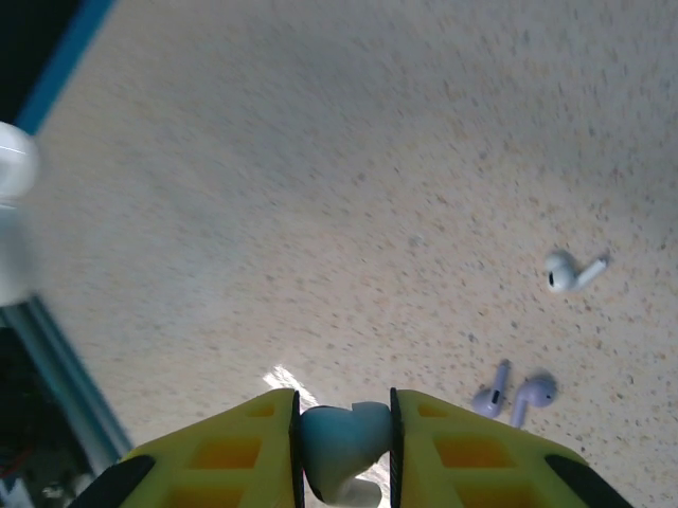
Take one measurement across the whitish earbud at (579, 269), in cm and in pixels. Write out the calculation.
Physical span ≈ 3.2 cm
Edge pixels: (547, 273), (607, 266)
Span in the image = sqrt((607 - 547)^2 + (273 - 266)^2) = 60 px
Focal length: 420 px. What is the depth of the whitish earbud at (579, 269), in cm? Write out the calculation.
Distance from the camera = focal length * physical span / span in the image = 420 * 3.2 / 60 = 22.4 cm
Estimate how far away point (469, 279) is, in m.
0.263
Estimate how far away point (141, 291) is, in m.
0.381
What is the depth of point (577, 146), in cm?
24.9
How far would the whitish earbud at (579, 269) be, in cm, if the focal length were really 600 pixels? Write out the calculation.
Distance from the camera = focal length * physical span / span in the image = 600 * 3.2 / 60 = 32.0 cm
